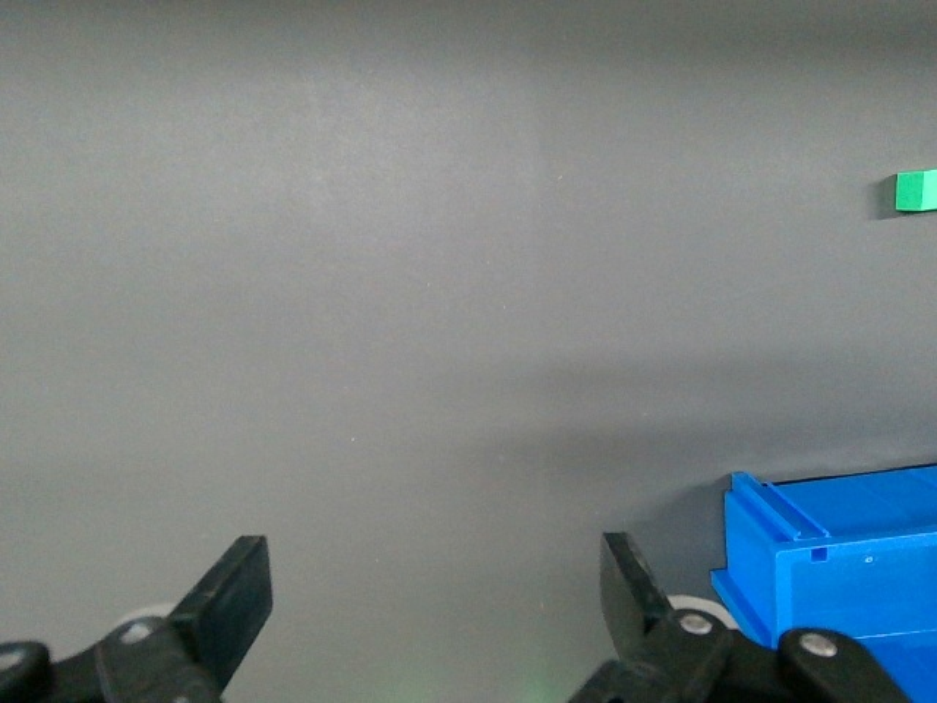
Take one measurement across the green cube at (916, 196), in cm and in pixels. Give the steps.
Physical span ~ 3.6 cm
Edges: (916, 172), (916, 211)
Apparent span = 211 - 172 = 39 px
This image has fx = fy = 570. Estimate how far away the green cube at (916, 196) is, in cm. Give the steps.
Distance = focal length * physical span / apparent span = 570 * 3.6 / 39 = 52.6 cm
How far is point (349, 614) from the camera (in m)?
0.65
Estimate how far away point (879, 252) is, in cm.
55.6
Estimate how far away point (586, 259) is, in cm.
56.1
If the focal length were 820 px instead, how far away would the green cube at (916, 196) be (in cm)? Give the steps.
Distance = focal length * physical span / apparent span = 820 * 3.6 / 39 = 75.7 cm
